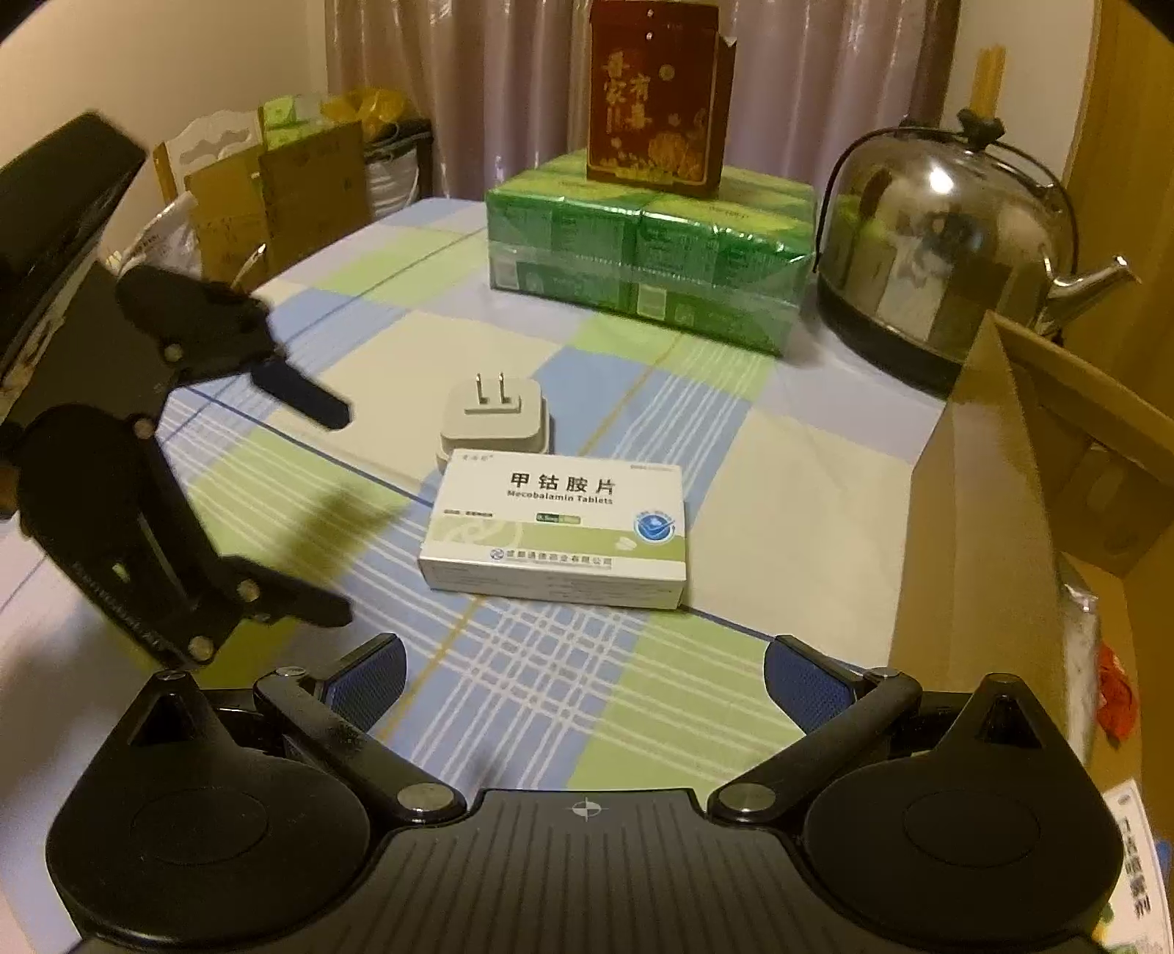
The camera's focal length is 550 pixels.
To put the dark red carton at (x=655, y=95) where the steel kettle is, should it go right or left in the photo?
Answer: right
I need the white plug adapter at the steel kettle. Do I move it left or right in the picture?
Answer: right
Answer up or down. In the frame, which way is the dark red carton at (x=655, y=95) from the green shrink-wrapped pack?
Answer: up
Which direction on screen, down or up, brings the white plug adapter to the green shrink-wrapped pack?
Answer: up
For reaching the white plug adapter, does the steel kettle go up or down in the picture?
Answer: down
Moving the steel kettle toward the open cardboard box at (x=977, y=528): up or down, as seen in the picture?
Answer: down
Does the open cardboard box at (x=977, y=528) appear to the left or to the right of the dark red carton at (x=655, y=95) in the frame?
Answer: right
Which way along the image's horizontal axis does the steel kettle need to go to meet the green shrink-wrapped pack? Reply with left or right.
Answer: left
